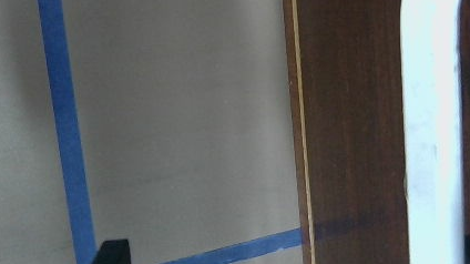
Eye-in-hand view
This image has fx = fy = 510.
sideways offset the white bar handle at (435, 128) vs gripper
a. 1.3 inches to the right
b. 1.3 inches to the left
Answer:
a. 1.3 inches to the right
